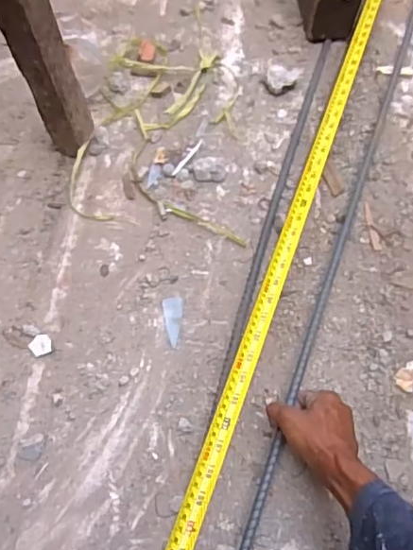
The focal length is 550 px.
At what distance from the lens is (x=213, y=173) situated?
2.736 ft

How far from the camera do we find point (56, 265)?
2.470 feet

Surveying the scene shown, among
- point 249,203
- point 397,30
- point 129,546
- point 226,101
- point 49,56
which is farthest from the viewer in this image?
point 397,30

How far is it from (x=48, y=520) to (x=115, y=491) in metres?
0.080

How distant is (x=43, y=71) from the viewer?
71.8cm

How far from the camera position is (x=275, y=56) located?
0.991 metres

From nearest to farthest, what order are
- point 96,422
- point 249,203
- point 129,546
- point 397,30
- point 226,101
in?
point 129,546
point 96,422
point 249,203
point 226,101
point 397,30

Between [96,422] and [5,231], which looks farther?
[5,231]

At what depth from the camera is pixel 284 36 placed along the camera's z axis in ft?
3.332

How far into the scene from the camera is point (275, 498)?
605 mm

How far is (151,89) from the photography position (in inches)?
36.80

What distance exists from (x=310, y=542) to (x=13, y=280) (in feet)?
1.620

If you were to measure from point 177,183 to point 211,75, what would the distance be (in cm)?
24.1

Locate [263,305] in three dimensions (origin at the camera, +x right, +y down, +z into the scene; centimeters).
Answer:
(6.0, 3.3, 59.4)

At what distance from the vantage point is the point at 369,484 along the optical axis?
49.5cm

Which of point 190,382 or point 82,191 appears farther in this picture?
point 82,191

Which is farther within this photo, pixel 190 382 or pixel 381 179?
pixel 381 179

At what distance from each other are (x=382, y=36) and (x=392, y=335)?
603mm

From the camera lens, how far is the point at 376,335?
711 millimetres

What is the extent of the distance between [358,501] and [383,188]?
0.495 m

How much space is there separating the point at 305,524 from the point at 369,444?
12.1cm

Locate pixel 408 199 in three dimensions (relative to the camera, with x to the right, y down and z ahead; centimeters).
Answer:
(29.4, -10.8, 83.5)

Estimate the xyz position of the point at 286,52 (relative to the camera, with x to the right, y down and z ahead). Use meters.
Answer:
(0.137, -0.382, 0.997)
